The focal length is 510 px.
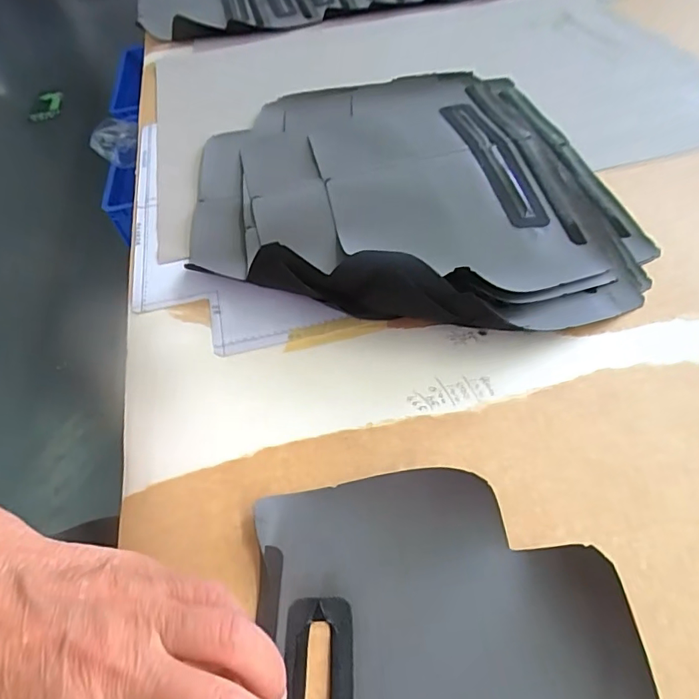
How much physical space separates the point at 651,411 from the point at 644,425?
1.0 cm

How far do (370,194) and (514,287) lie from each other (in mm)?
138

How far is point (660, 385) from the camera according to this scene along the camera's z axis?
290 mm

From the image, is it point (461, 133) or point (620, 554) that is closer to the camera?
point (620, 554)

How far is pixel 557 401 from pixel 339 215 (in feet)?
0.671

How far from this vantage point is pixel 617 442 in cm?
27.3

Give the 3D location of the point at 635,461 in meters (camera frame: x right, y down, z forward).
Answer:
(0.150, 0.059, 0.266)

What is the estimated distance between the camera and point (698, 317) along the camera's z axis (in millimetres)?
318

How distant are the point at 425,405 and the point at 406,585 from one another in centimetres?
9.9

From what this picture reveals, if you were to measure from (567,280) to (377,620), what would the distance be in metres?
0.234

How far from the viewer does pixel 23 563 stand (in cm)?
19.4

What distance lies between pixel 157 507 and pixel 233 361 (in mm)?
101

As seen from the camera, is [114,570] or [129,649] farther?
[114,570]

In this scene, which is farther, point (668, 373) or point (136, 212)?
point (136, 212)

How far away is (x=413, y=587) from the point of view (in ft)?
0.760

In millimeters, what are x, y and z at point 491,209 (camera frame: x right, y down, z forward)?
(102, -100, 362)

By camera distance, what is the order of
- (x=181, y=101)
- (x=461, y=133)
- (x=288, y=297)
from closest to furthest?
(x=288, y=297) < (x=461, y=133) < (x=181, y=101)

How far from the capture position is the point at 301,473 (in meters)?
0.275

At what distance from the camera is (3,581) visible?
185mm

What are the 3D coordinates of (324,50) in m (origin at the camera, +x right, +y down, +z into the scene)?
(-0.032, -0.382, 0.647)

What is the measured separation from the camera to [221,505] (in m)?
0.266

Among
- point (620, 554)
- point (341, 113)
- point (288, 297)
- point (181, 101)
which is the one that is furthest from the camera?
point (181, 101)

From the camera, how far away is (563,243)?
0.349 metres
